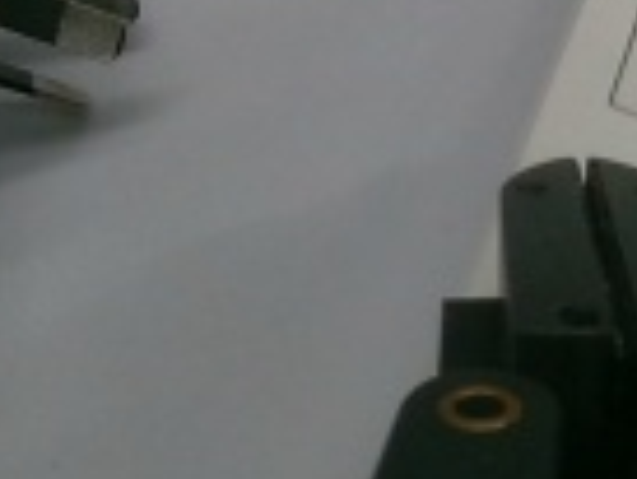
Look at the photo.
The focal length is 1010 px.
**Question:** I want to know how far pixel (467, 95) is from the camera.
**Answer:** 15.9 cm from the camera.

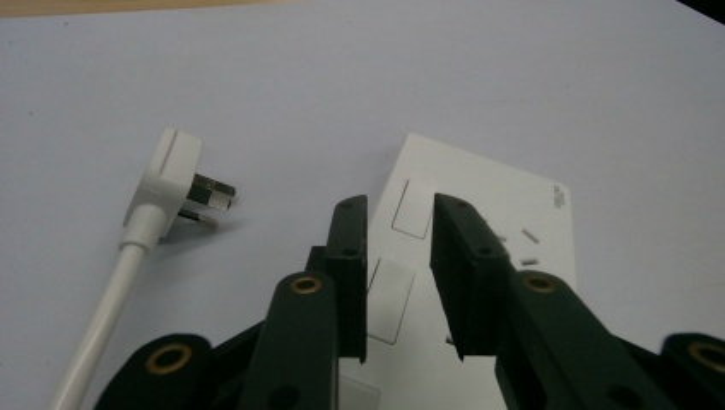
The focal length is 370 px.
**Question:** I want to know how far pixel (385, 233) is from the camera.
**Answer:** 14.5 cm from the camera.

